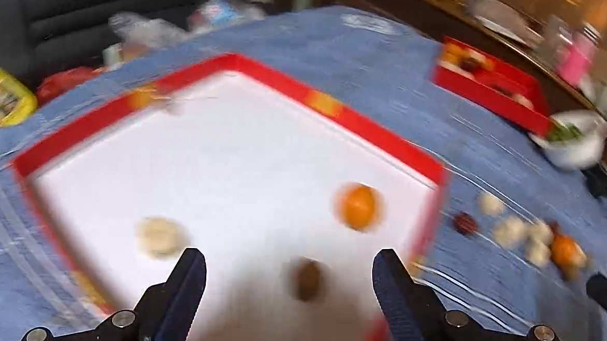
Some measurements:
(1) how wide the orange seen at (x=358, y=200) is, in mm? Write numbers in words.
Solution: Twenty-nine millimetres
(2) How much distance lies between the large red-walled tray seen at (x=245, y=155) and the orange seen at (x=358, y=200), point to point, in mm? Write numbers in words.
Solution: One hundred millimetres
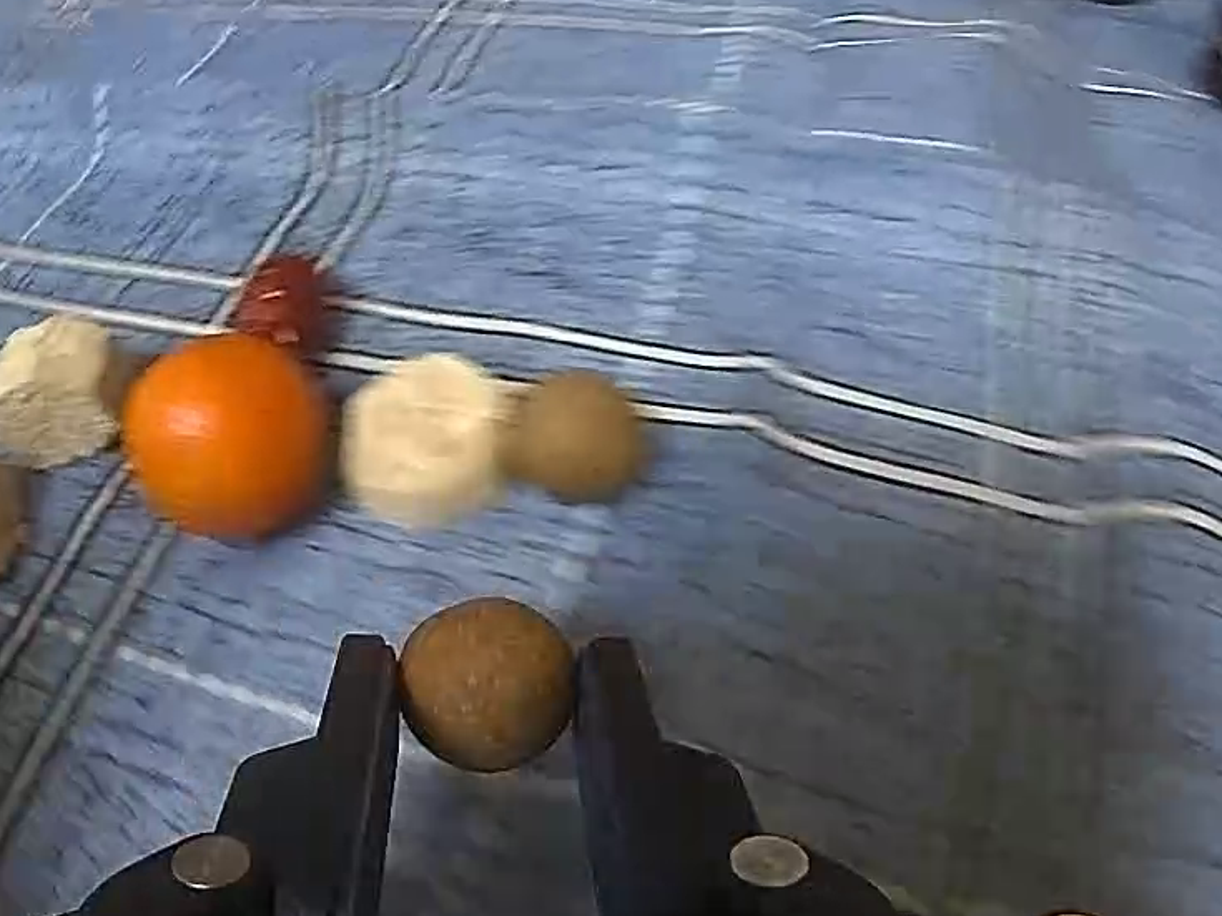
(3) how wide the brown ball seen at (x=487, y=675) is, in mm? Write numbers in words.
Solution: Nineteen millimetres
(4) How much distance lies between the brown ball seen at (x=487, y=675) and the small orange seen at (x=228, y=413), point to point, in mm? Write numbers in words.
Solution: Sixty-seven millimetres
